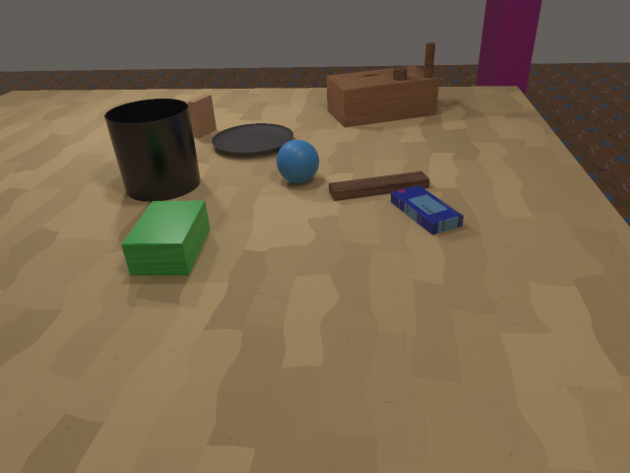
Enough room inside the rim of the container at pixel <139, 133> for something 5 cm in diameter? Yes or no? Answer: Yes
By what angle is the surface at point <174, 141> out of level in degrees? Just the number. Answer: 89
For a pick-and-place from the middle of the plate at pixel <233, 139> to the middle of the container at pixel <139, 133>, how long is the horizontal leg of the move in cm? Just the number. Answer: 18
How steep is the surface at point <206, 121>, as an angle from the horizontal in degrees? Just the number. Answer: 90
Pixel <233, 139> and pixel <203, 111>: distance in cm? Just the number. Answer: 7
